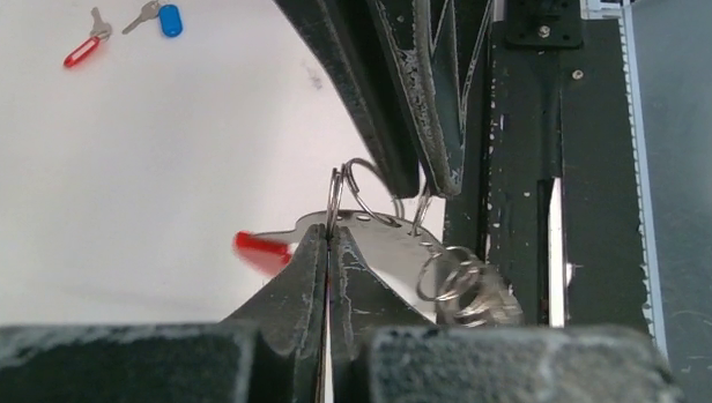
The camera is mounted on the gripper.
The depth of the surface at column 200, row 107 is 49.1 cm.
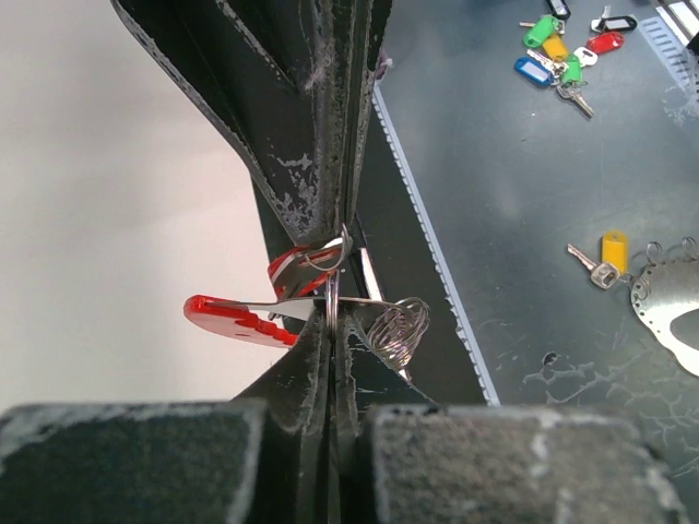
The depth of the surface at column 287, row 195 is 11.8 cm.
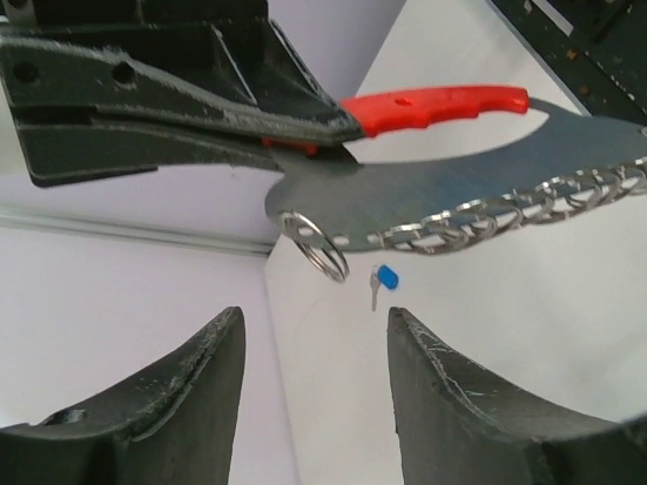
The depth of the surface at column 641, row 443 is 3.6 cm.
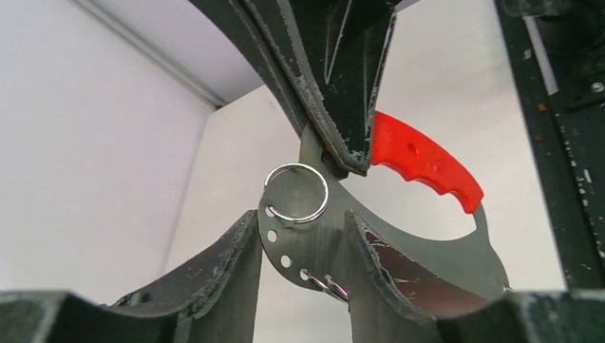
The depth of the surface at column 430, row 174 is 19.5 cm.
